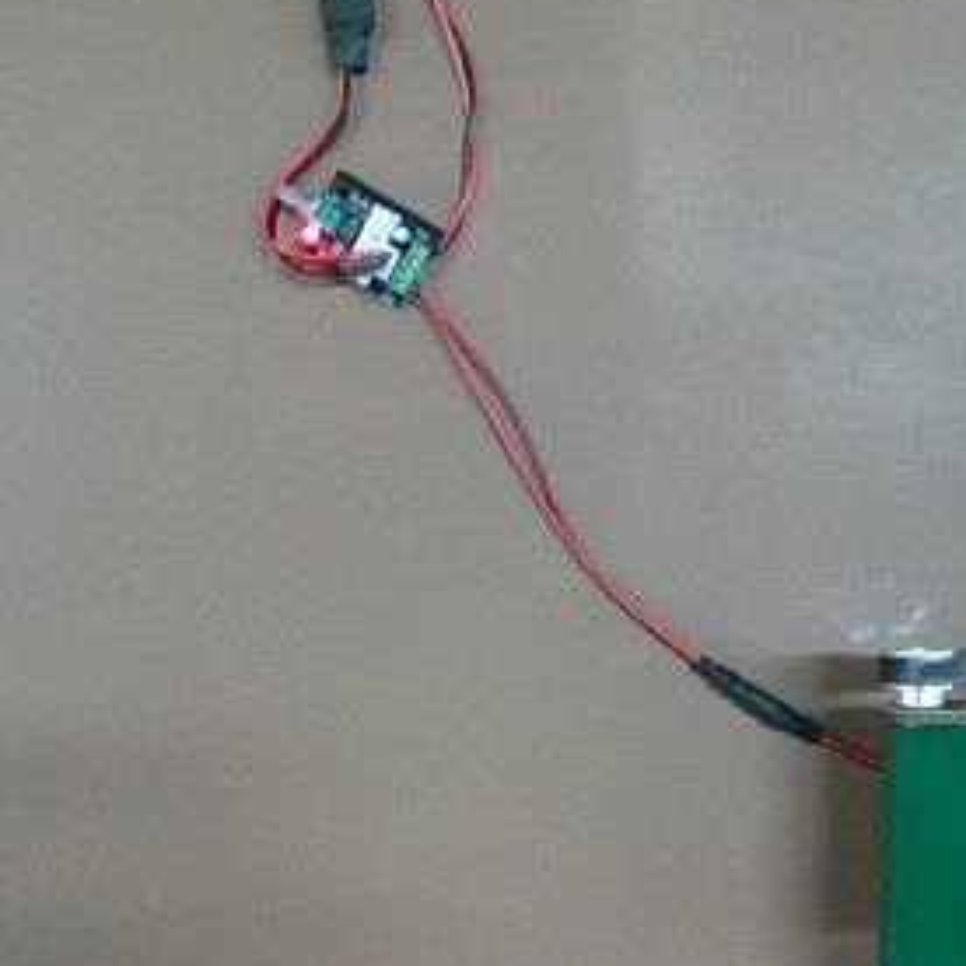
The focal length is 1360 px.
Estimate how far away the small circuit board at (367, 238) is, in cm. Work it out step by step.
Actual span ≈ 5.1 cm
Edge pixels: (311, 204), (422, 272)
Apparent span = √((422 - 311)² + (272 - 204)²) = 130 px
Depth = focal length · actual span / apparent span = 1360 · 5.1 / 130 = 53.4 cm
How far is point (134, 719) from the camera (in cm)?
57.4
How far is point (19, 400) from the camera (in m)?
0.557
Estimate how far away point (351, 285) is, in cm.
54.8
